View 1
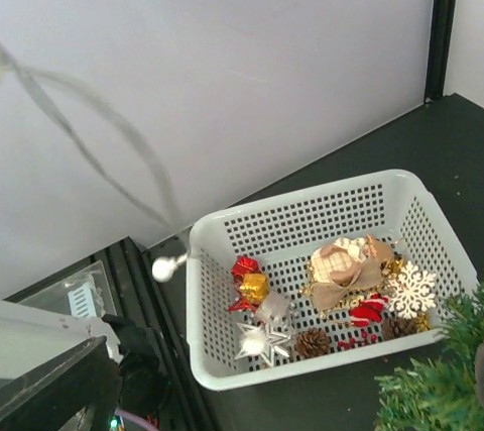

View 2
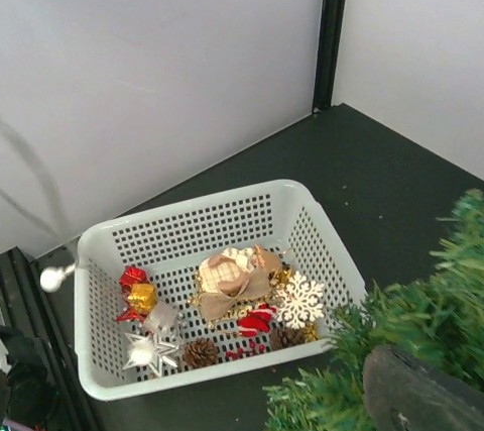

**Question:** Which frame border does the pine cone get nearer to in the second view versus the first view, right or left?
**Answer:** left

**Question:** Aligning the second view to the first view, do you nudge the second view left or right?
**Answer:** right

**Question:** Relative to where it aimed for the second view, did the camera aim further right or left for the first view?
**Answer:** left

